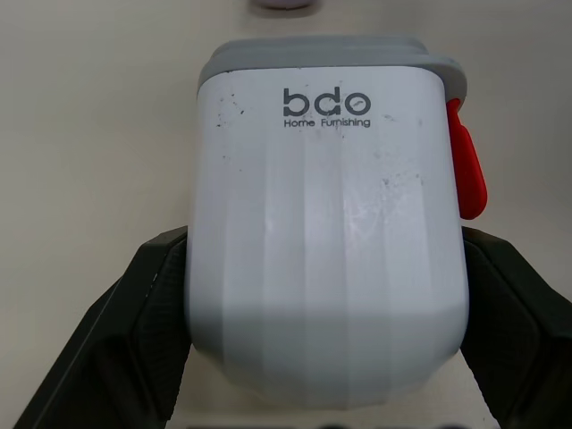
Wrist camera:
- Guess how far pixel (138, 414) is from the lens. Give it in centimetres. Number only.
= 6.4
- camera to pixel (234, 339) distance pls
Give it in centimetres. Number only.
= 6.5
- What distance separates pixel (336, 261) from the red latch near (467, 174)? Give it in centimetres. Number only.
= 4.4
